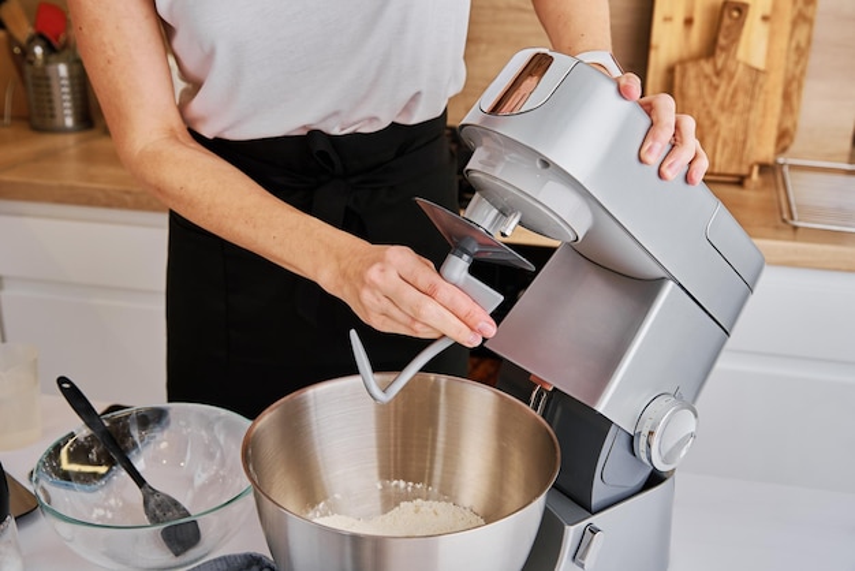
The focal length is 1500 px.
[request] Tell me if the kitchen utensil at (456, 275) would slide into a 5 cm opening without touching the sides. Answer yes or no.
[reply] No.
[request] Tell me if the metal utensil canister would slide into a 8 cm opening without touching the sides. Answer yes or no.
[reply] No.
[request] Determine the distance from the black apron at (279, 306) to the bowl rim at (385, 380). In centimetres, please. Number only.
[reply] 43
